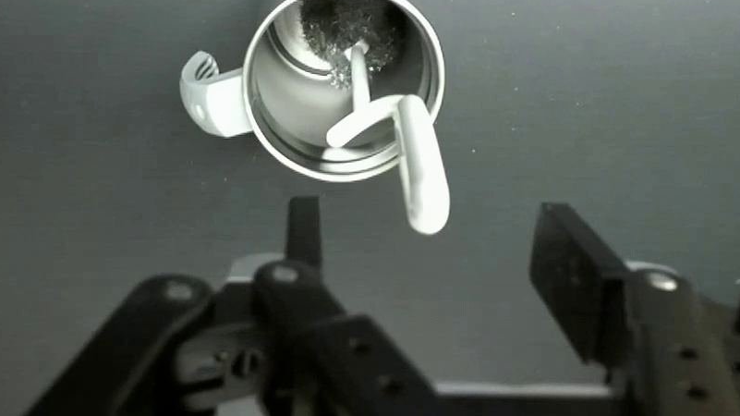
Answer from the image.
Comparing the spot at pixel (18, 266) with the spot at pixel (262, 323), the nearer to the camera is the spot at pixel (262, 323).
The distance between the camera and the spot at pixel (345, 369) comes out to 9.2 cm.
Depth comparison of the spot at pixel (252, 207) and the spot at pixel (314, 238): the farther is the spot at pixel (252, 207).
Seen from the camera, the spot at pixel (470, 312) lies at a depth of 60.6 cm.
